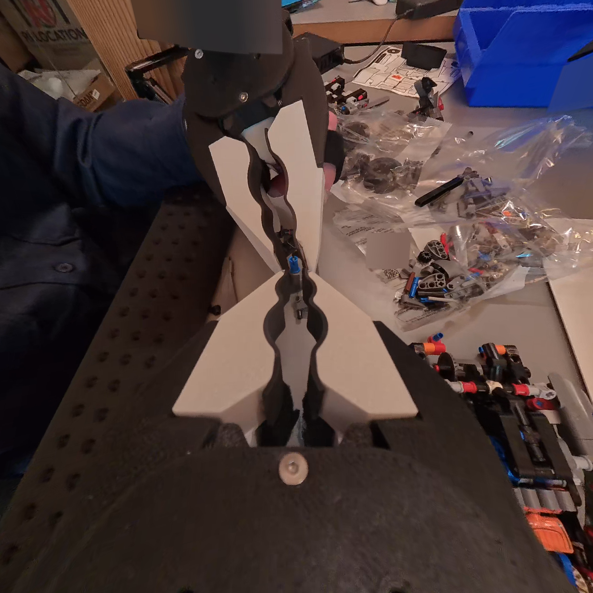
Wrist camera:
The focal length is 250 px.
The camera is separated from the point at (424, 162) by 12.2in.
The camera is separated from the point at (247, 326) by 3.6in.
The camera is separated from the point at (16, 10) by 68.4in.
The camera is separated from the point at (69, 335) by 10.3in.
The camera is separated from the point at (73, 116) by 11.3in.
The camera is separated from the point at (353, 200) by 12.0in.
